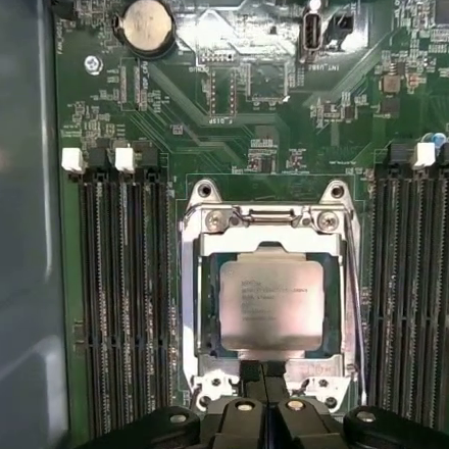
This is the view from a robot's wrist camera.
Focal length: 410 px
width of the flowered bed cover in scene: No flowered bed cover in view.
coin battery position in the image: x=146, y=23
